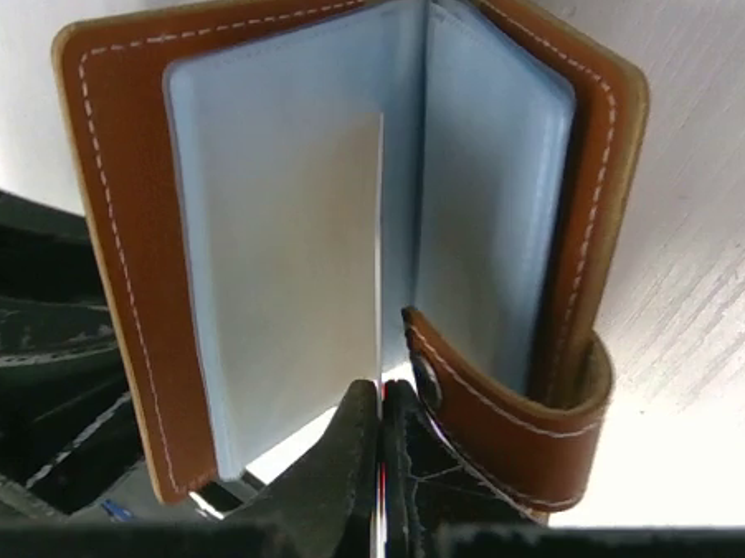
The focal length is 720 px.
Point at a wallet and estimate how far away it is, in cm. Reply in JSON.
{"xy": [354, 141], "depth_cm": 13.4}
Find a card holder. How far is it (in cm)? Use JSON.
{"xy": [516, 400], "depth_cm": 11.6}
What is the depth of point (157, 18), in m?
0.103
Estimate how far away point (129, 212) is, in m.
0.114
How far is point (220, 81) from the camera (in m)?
0.109
